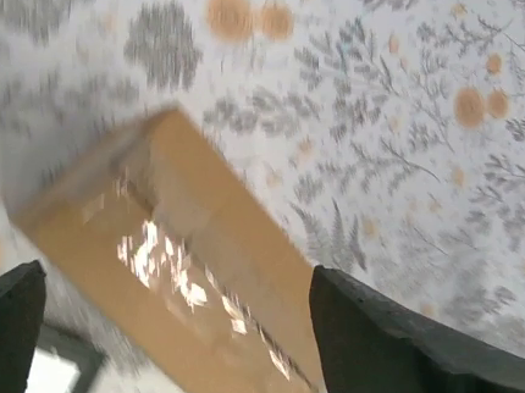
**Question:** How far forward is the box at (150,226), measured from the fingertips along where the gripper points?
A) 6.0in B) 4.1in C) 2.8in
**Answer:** C) 2.8in

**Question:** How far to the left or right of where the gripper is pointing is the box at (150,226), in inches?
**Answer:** 0.6in to the left

